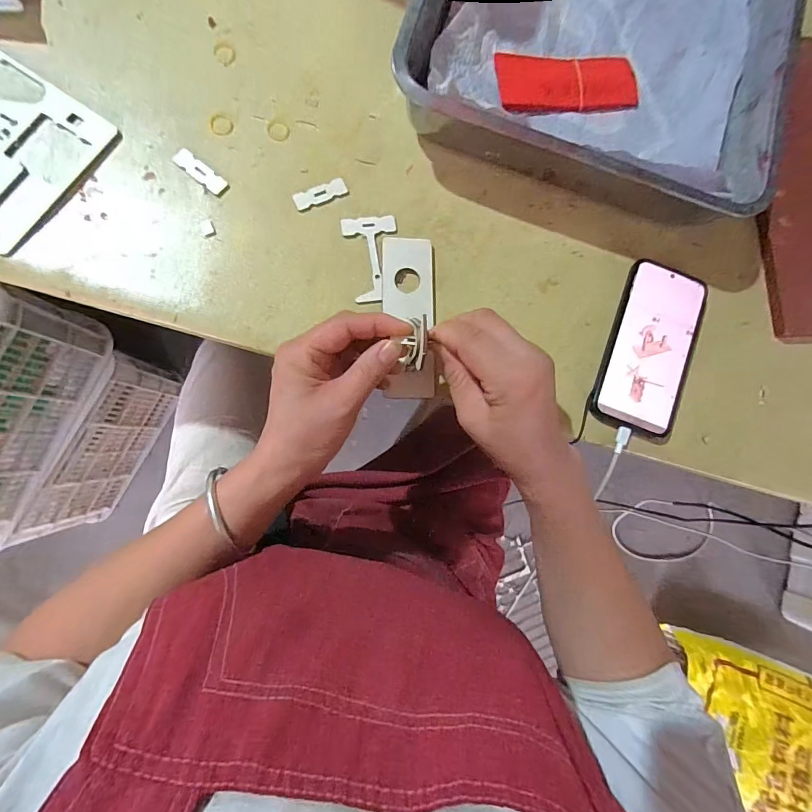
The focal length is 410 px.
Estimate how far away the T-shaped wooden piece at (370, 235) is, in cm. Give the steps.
Edges: (368, 216), (374, 303)
Actual size ≈ 7.9 cm
Size in the image = √((374 - 368)² + (303 - 216)²) = 87 px
Depth = focal length × actual size / size in the image = 410 × 7.9 / 87 = 37.2 cm
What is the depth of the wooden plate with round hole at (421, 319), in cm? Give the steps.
Edges: (407, 238), (410, 399)
Actual size ≈ 14.5 cm
Size in the image = √((410 - 407)² + (399 - 238)²) = 161 px
Depth = focal length × actual size / size in the image = 410 × 14.5 / 161 = 36.9 cm
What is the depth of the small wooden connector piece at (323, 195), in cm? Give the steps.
Edges: (294, 204), (346, 185)
Actual size ≈ 5.1 cm
Size in the image = √((346 - 294)² + (204 - 185)²) = 55 px
Depth = focal length × actual size / size in the image = 410 × 5.1 / 55 = 38.0 cm
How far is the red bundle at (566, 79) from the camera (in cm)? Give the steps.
Edges: (496, 82), (638, 88)
Actual size ≈ 13.9 cm
Size in the image = √((638 - 496)² + (88 - 82)²) = 142 px
Depth = focal length × actual size / size in the image = 410 × 13.9 / 142 = 40.1 cm
